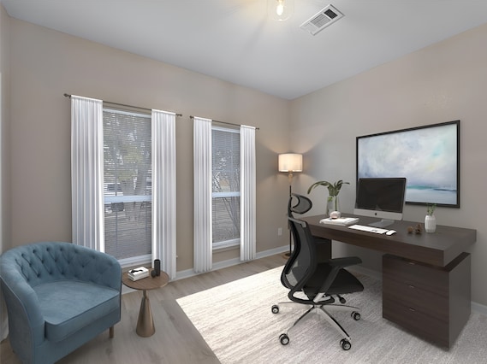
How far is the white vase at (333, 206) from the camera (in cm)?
336.9
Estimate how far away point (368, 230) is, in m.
2.260
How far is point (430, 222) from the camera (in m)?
2.174
